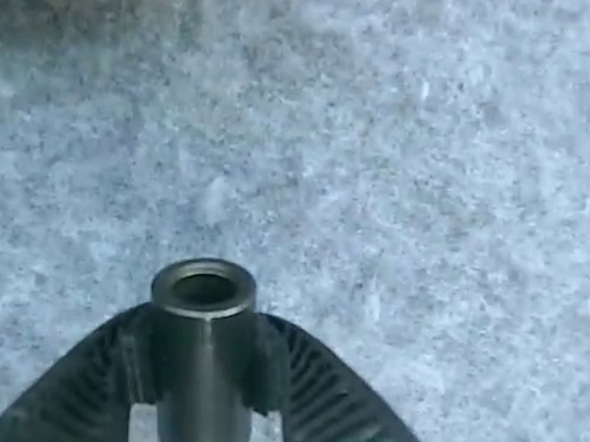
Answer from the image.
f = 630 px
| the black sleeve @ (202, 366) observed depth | 4.2 in |
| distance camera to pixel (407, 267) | 5.7 in |
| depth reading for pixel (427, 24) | 5.5 in |
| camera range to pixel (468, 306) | 5.7 in |
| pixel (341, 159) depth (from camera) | 5.6 in |
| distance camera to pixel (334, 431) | 3.6 in |
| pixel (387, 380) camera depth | 5.7 in |
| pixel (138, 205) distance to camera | 5.6 in |
